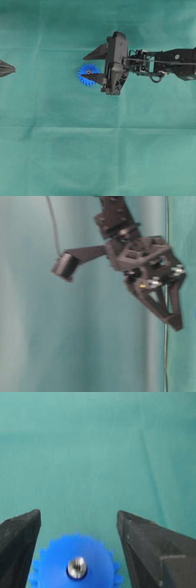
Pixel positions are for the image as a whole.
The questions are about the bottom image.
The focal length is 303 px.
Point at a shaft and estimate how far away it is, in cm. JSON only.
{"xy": [78, 566], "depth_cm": 19.3}
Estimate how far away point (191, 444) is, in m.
0.309
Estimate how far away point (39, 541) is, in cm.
25.1
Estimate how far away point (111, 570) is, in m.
0.196
